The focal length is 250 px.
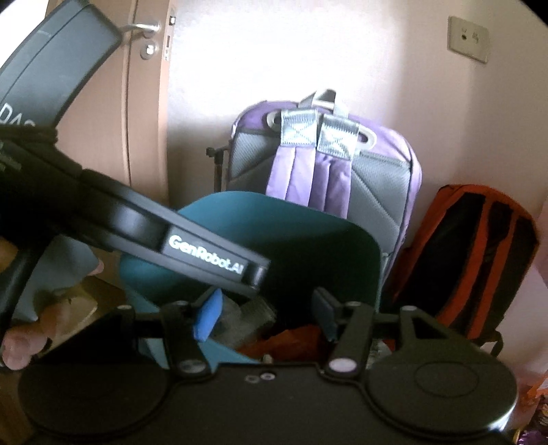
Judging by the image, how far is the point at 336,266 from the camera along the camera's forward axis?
32.7 cm

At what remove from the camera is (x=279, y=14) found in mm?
414

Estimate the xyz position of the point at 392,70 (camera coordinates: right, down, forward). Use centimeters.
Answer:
(23.6, -31.6, 37.6)

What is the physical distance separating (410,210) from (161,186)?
2.063 ft

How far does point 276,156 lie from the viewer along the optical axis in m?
0.329

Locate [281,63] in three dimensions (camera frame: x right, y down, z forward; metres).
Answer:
(0.025, -0.376, 0.473)

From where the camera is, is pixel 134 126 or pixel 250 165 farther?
pixel 134 126

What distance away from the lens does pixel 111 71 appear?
1.719ft

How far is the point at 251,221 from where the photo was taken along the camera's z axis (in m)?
0.354

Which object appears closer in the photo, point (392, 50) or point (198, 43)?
point (392, 50)

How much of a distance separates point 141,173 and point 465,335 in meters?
0.907

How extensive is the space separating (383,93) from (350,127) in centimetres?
21.5

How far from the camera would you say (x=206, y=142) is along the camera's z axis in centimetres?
65.4

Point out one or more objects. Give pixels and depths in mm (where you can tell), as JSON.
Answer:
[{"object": "clear container", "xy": [253, 318]}, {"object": "door", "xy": [144, 103], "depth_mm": 555}]

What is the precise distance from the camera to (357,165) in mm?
310

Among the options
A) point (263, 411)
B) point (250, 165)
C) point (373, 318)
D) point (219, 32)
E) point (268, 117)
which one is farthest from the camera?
point (219, 32)

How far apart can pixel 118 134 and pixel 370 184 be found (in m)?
0.700

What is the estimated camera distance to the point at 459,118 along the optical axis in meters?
0.348
